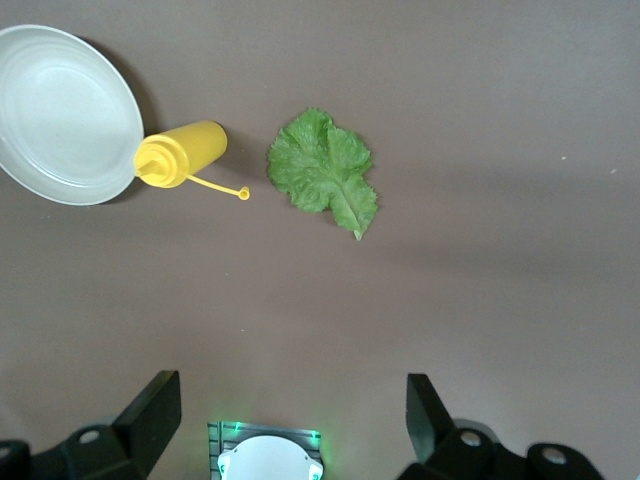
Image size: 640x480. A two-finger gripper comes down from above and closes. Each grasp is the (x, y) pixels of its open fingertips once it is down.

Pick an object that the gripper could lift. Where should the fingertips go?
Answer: [[162, 200], [174, 114]]

